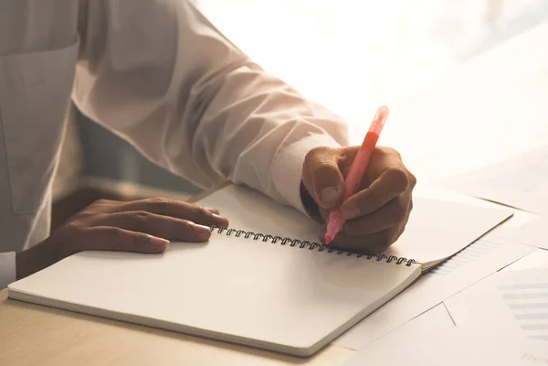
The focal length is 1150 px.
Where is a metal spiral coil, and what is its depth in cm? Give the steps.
Position in the image: (309, 244)
Endpoints: (210, 228), (413, 263)
Size in the image = √((413 − 210)² + (263 − 228)²) = 206 px
Actual size ≈ 18.3 cm
Distance = focal length × actual size ÷ size in the image = 1150 × 18.3 ÷ 206 = 102.2 cm
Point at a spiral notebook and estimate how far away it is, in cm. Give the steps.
Position in the image: (257, 277)
Endpoints: (8, 296), (505, 215)
Size in the image = √((505 − 8)² + (296 − 215)²) = 504 px
Actual size ≈ 41.7 cm
Distance = focal length × actual size ÷ size in the image = 1150 × 41.7 ÷ 504 = 95.1 cm
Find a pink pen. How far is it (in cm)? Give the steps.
Position in the image: (356, 171)
Endpoints: (325, 242), (385, 107)
Size in the image = √((385 − 325)² + (242 − 107)²) = 148 px
Actual size ≈ 13.4 cm
Distance = focal length × actual size ÷ size in the image = 1150 × 13.4 ÷ 148 = 104.1 cm
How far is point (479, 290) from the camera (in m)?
0.94
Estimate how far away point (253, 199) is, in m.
1.15
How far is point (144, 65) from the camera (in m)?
1.34
